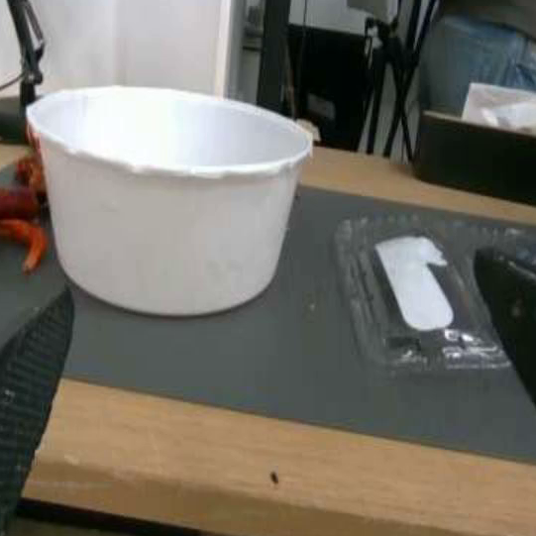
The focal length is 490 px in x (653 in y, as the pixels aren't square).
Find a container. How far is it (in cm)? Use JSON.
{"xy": [169, 182], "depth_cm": 29.4}
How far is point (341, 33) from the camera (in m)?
2.664
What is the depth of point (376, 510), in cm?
23.1
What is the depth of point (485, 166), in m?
0.712
